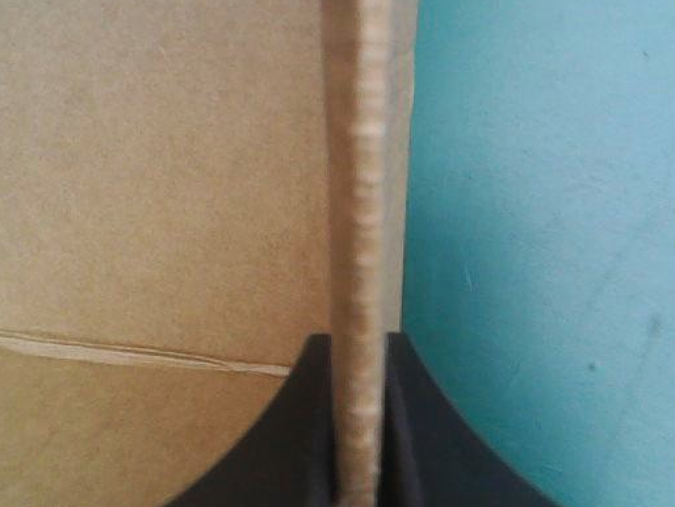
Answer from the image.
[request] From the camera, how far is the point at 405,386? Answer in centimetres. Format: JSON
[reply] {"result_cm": 9.8}
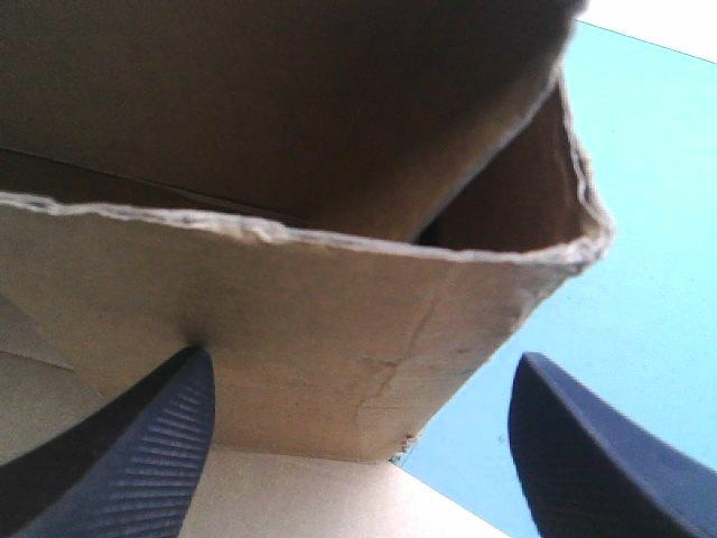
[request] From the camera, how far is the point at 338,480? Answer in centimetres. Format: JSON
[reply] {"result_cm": 22.5}
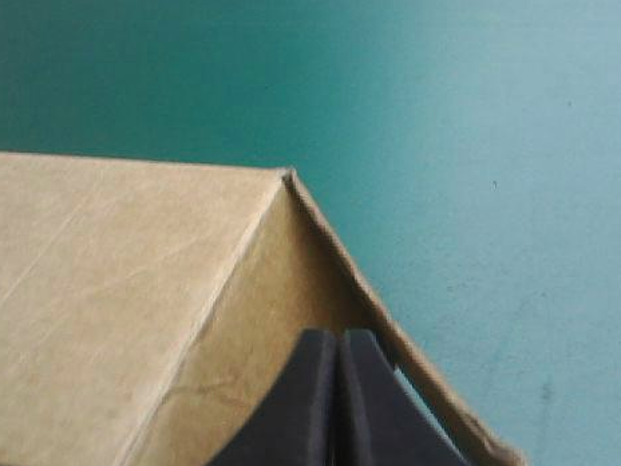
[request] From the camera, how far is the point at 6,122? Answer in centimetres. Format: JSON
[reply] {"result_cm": 58.0}
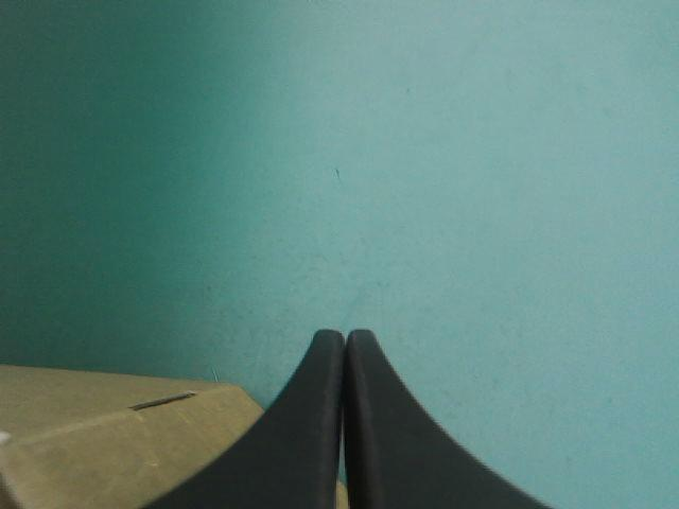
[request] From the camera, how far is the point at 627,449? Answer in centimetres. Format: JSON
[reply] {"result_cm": 29.7}
